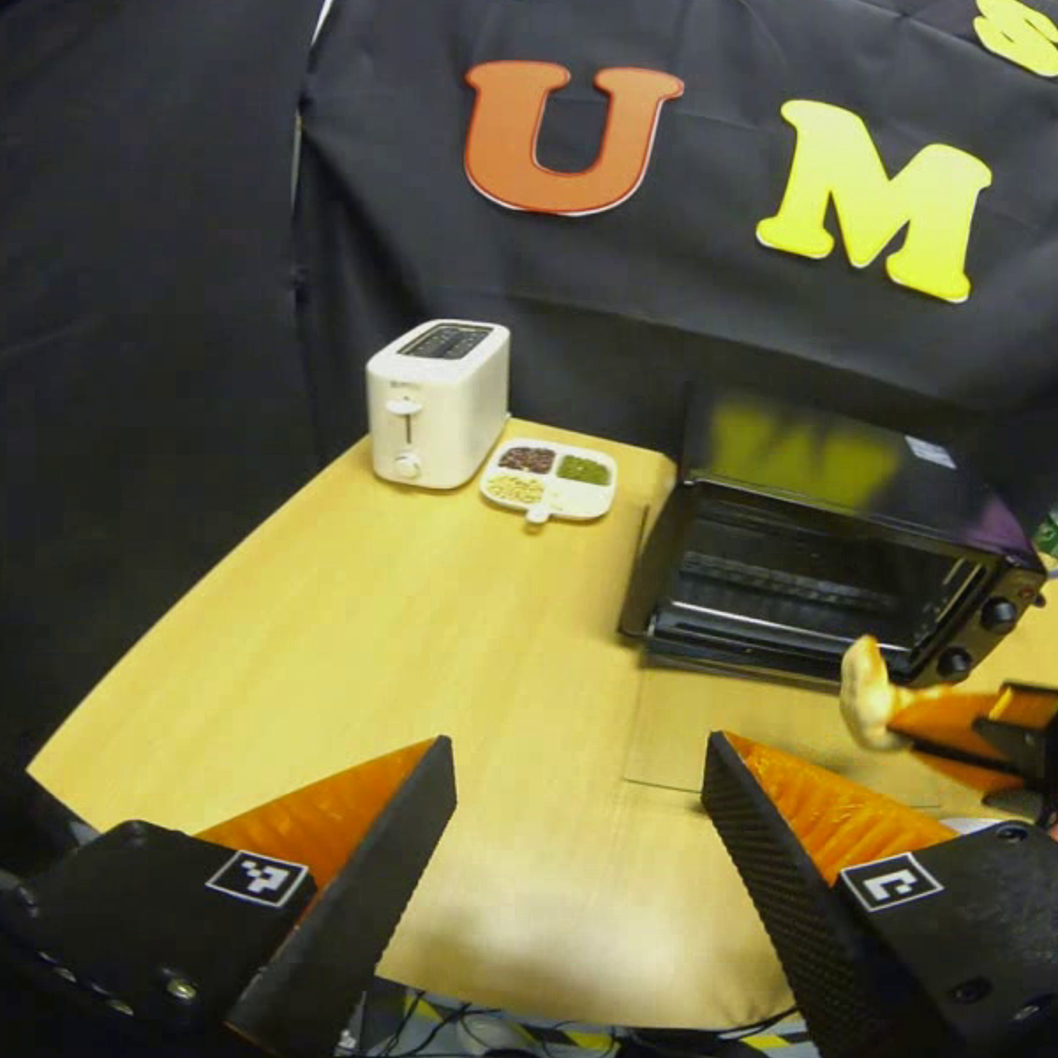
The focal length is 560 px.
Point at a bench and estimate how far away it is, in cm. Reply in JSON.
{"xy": [388, 621], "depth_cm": 43.1}
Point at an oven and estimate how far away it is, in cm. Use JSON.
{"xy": [829, 559], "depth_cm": 51.3}
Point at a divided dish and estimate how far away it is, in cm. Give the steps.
Location: (551, 480)
Edge pixels: (481, 474), (616, 491)
Size in pixels = √((616 - 481)² + (491 - 474)²) = 136 px
Real size ≈ 15.1 cm
Depth = focal length · real size / size in pixels = 560 · 15.1 / 136 = 62.2 cm
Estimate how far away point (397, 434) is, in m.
0.544
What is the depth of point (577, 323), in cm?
76.2
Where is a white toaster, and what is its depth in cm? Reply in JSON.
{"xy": [436, 401], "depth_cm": 52.3}
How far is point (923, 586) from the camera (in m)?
0.446
